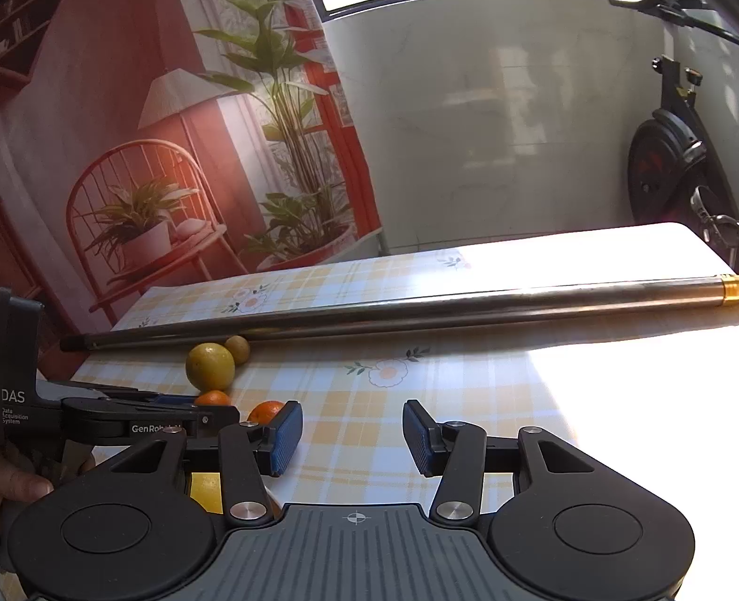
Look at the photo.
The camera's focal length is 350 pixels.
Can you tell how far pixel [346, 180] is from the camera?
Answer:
Close to 42.1 inches.
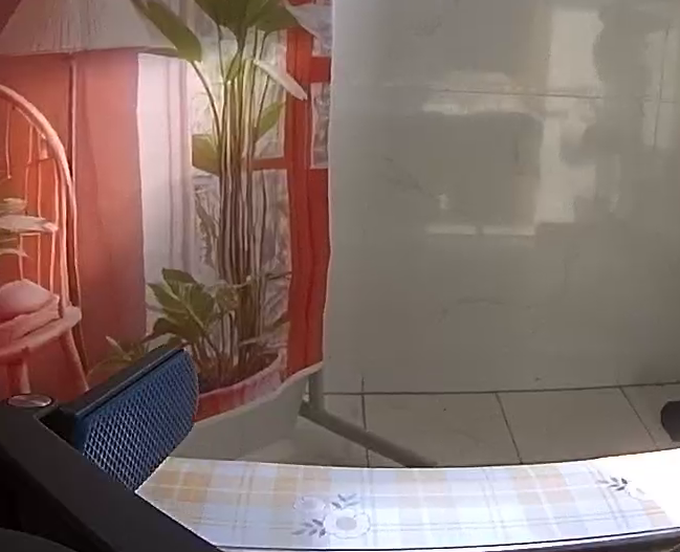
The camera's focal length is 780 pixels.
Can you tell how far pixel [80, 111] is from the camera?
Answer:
Close to 38.4 inches.
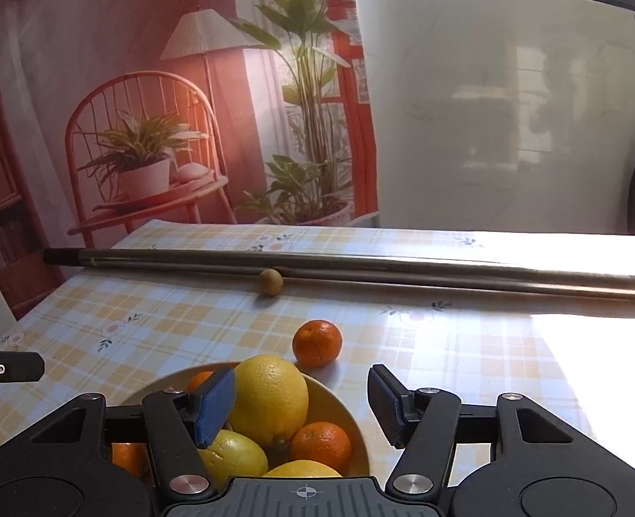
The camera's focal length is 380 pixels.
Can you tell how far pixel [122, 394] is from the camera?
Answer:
Close to 11.2 inches.
